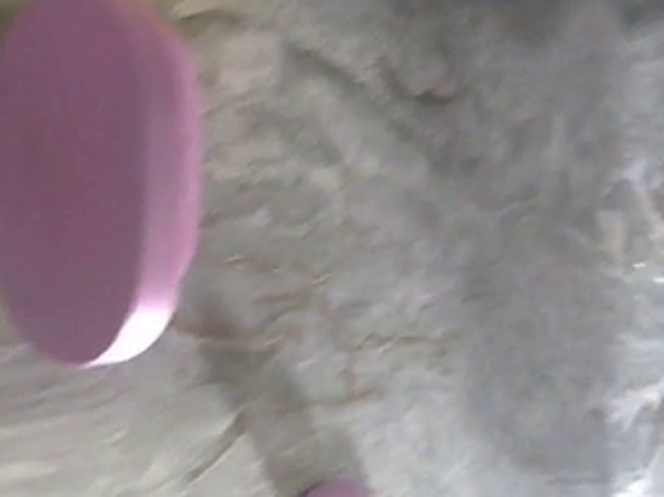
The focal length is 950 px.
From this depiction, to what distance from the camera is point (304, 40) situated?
0.241 m

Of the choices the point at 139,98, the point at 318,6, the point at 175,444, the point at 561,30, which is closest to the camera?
the point at 139,98

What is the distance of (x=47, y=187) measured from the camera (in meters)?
0.144

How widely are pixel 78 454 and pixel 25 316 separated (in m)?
0.057

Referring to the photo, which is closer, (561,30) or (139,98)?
(139,98)

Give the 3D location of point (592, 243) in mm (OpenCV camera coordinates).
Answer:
(101, -2, 400)

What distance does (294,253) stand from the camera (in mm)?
246

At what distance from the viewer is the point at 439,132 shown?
298 millimetres

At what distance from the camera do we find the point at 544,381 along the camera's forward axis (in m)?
0.378

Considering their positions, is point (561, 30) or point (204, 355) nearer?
point (204, 355)

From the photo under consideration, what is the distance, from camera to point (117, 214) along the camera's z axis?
133 millimetres

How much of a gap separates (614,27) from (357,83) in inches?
6.86

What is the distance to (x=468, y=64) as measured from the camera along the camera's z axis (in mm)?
307

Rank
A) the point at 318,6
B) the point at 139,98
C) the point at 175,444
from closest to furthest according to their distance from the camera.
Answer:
the point at 139,98, the point at 175,444, the point at 318,6

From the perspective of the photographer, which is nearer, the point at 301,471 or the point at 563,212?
the point at 301,471

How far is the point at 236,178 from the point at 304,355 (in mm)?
56

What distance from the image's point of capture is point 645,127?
43.3 centimetres

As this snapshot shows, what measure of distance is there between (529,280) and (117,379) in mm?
195

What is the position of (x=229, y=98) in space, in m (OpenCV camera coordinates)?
(-0.024, -0.035, 0.220)

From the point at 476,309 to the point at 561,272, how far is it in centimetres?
6.5

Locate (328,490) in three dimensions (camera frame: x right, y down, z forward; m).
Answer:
(-0.002, 0.065, 0.261)

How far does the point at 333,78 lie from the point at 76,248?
0.416ft

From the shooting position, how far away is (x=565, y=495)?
1.336 feet
